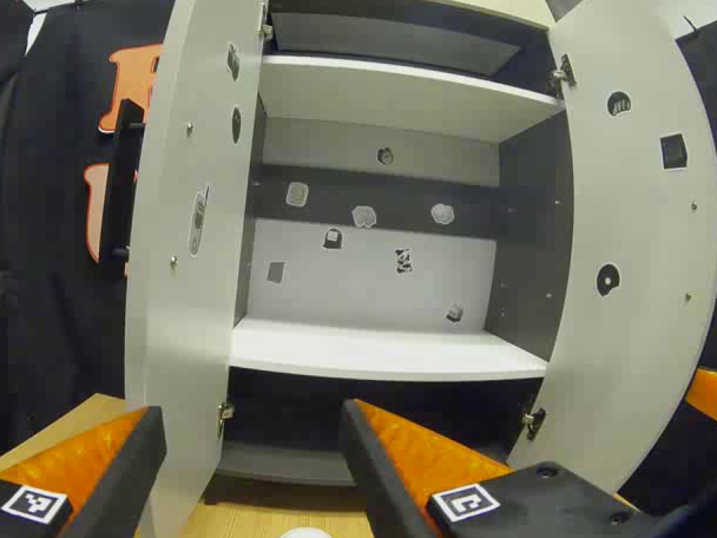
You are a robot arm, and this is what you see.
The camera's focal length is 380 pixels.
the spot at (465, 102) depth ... 0.587 m
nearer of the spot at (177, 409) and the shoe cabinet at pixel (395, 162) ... the spot at (177, 409)
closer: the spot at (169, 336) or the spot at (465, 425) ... the spot at (169, 336)
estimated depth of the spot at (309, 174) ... 0.727 m
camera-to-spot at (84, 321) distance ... 0.769 m
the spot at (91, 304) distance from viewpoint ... 0.770 m
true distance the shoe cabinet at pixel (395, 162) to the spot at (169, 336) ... 0.645 m
